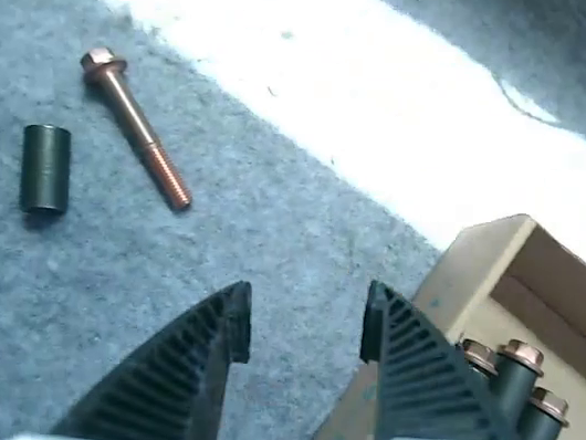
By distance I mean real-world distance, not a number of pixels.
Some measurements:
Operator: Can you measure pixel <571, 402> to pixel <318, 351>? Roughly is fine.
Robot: 13 cm
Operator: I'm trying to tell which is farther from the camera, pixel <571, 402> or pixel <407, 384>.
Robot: pixel <571, 402>
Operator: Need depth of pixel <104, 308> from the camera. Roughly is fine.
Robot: 21 cm
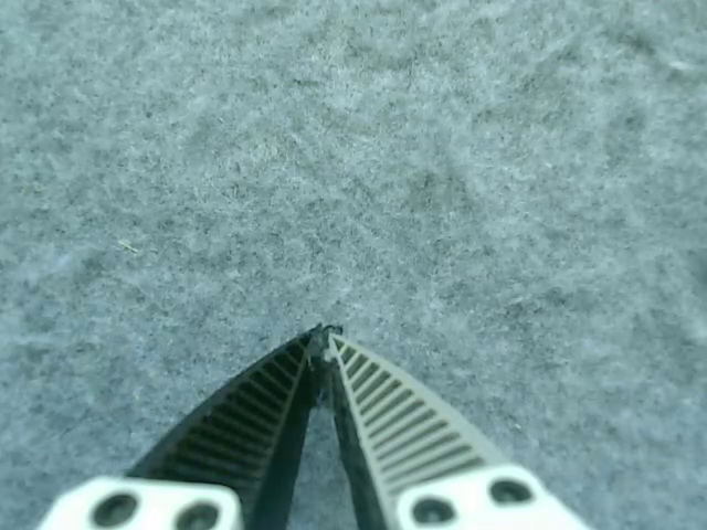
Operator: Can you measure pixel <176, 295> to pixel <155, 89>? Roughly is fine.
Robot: 6 cm
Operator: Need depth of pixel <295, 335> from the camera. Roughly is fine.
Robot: 14 cm
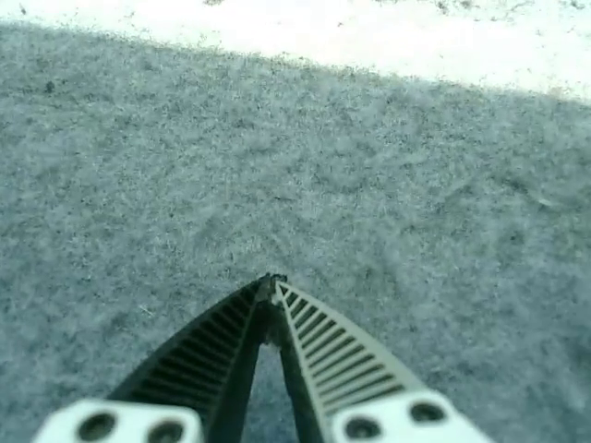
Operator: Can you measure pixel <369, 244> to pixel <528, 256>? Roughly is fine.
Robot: 6 cm
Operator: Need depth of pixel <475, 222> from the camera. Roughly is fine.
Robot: 17 cm
